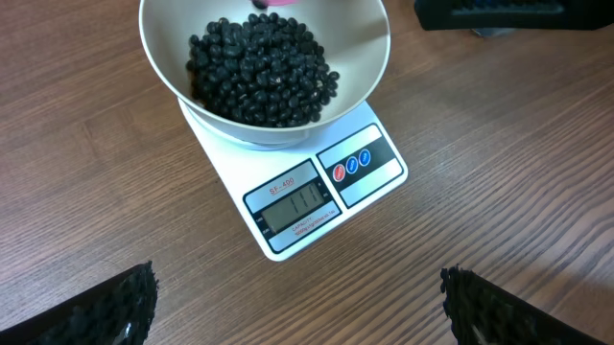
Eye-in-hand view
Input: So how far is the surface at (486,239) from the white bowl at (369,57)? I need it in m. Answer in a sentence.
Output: The surface at (486,239) and the white bowl at (369,57) sit about 0.211 m from each other.
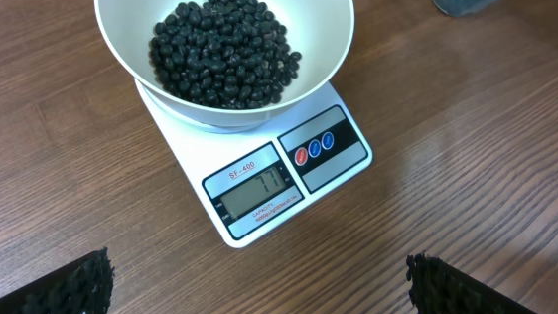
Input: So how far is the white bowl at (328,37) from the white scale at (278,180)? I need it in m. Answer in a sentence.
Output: The white bowl at (328,37) and the white scale at (278,180) sit about 0.118 m from each other.
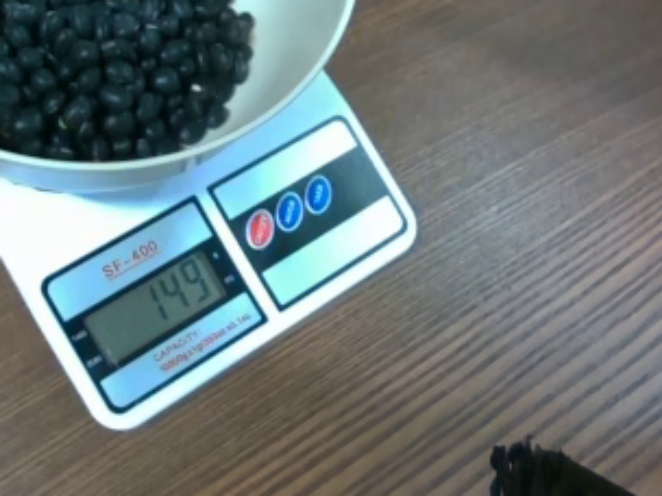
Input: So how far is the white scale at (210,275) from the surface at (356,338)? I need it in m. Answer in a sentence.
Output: The white scale at (210,275) and the surface at (356,338) sit about 0.070 m from each other.
